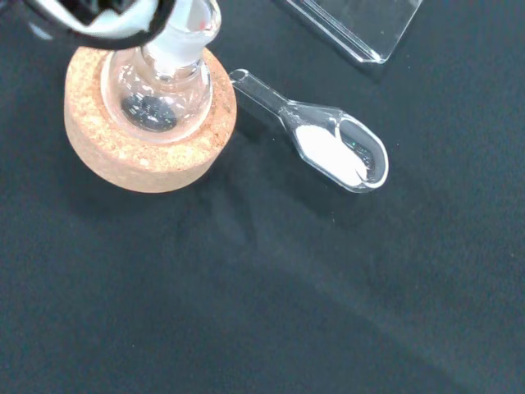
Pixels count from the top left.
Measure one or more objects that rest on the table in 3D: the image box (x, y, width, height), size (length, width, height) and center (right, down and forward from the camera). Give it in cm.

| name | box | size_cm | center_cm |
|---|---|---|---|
| round cork stand | [64, 48, 172, 145] | [7.7, 6.2, 2.9] | [-5.3, -3.5, 24.4] |

